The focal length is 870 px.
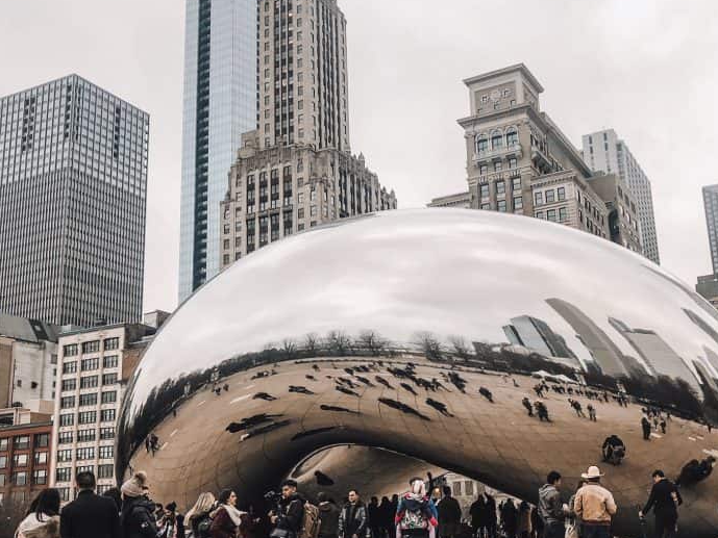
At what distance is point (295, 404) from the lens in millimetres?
14201

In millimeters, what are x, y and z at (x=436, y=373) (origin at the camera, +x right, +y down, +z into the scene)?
(1172, 1590, 13105)

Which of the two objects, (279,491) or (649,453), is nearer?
(649,453)

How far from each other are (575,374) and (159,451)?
23.6 feet

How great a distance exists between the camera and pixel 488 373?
1287cm

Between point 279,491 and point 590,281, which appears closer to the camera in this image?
point 590,281

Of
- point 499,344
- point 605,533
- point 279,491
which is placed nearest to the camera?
point 605,533

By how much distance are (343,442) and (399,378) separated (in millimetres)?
2362

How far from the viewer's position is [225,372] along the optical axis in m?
14.3

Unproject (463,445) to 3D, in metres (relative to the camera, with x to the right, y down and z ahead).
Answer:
(1.65, 2.82, 13.62)

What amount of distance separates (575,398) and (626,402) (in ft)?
2.48

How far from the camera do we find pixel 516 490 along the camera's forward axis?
46.9ft

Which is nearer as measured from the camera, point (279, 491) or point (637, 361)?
point (637, 361)

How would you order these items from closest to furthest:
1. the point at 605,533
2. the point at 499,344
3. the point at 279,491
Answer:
the point at 605,533, the point at 499,344, the point at 279,491

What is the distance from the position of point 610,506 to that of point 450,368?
3.27 m

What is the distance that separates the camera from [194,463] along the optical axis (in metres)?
15.0

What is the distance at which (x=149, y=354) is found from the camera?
15.7 meters

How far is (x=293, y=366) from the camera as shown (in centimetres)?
1394

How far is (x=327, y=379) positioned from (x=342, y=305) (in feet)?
3.93

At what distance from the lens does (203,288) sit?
15.9 m

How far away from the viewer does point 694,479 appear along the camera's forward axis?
42.9 ft

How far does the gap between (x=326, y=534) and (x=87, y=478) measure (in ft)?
24.0

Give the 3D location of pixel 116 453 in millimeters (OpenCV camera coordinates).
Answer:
(-4466, 3413, 16215)
